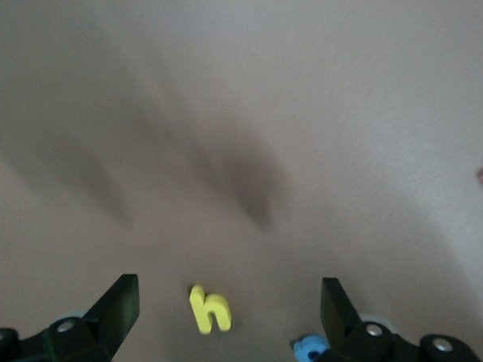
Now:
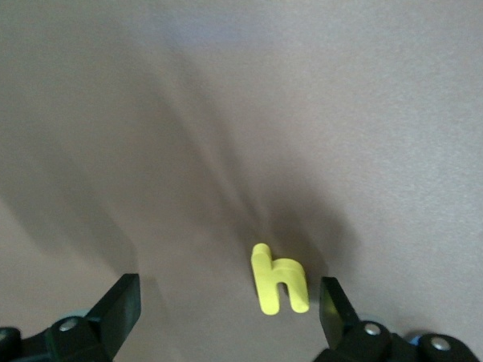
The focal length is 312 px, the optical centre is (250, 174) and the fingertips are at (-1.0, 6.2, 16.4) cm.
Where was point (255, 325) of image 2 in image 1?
[196, 341]
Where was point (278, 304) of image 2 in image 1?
[210, 326]
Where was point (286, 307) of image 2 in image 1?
[216, 328]
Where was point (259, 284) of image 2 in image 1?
[196, 313]
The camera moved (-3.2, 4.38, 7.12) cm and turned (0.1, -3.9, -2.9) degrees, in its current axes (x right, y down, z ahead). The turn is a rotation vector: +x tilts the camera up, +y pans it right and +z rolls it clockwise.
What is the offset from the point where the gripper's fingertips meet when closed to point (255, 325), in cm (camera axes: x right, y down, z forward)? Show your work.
Same point in image 1: (196, 341)
Lens distortion: small
Corrected for the turn = (196, 341) rotated by (-0.1, 3.9, 2.9) degrees = (209, 338)
Shift in x = 209 − 255 = -46 px
Pixels from centre = 209 − 250 = -41 px
Depth = (focal length × move right − pixels from centre × move ahead) ÷ shift = (312 × (-3.2) − (-41) × 7.12) ÷ (-46) = (-998.4 − (-291.92)) ÷ (-46) = -706.48 ÷ (-46) = 15.4 cm
Right of the camera = (x − centre x) × depth ÷ focal length = (255 − 250) × 15.4 ÷ 312 = 0.2 cm
Down from the camera = (y − centre y) × depth ÷ focal length = (325 − 174) × 15.4 ÷ 312 = 7.5 cm
From the fingertips = (right, down, depth) − fingertips = (0.2, 7.5, 15.4) − (-1.0, 6.2, 16.4) = (1.2, 1.3, -1.0) cm
Between the fingers? maybe
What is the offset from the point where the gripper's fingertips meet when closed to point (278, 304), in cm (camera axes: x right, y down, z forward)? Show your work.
Same point in image 1: (210, 326)
Lens distortion: small
Corrected for the turn = (210, 326) rotated by (-0.1, 3.9, 2.9) degrees = (224, 324)
Shift in x = 224 − 278 = -54 px
Pixels from centre = 224 − 250 = -26 px
Depth = (focal length × move right − pixels from centre × move ahead) ÷ shift = (312 × (-3.2) − (-26) × 7.12) ÷ (-54) = (-998.4 − (-185.12)) ÷ (-54) = -813.28 ÷ (-54) = 15.1 cm
Right of the camera = (x − centre x) × depth ÷ focal length = (278 − 250) × 15.1 ÷ 312 = 1.4 cm
Down from the camera = (y − centre y) × depth ÷ focal length = (304 − 174) × 15.1 ÷ 312 = 6.3 cm
From the fingertips = (right, down, depth) − fingertips = (1.4, 6.3, 15.1) − (-1.0, 6.2, 16.4) = (2.4, 0.1, -1.3) cm
Between the fingers? maybe
